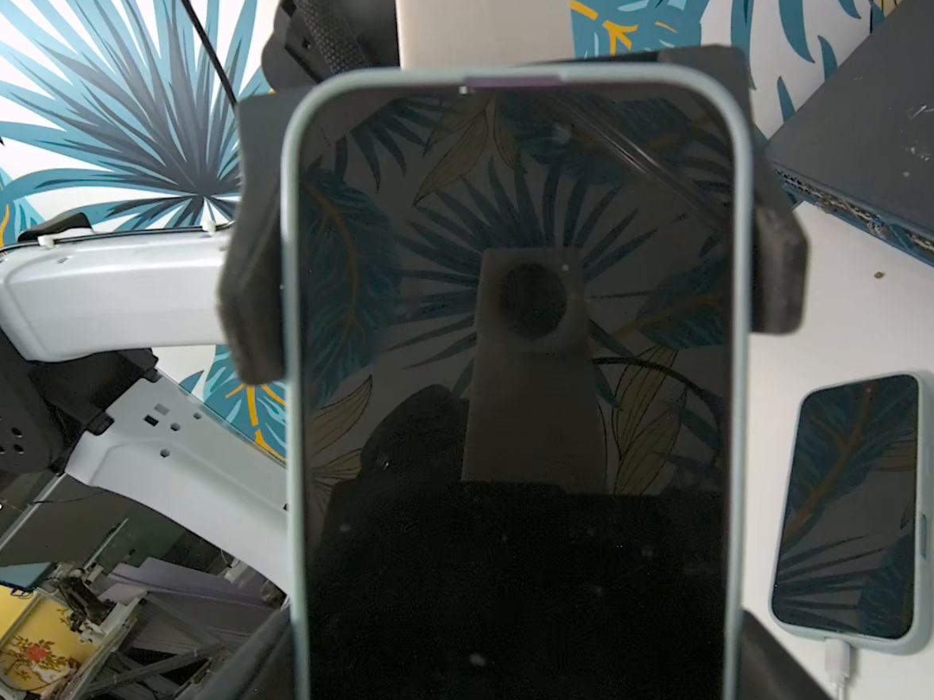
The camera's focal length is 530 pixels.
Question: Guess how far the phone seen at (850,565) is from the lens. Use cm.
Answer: 27.9 cm

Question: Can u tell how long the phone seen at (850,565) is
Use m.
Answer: 0.148 m

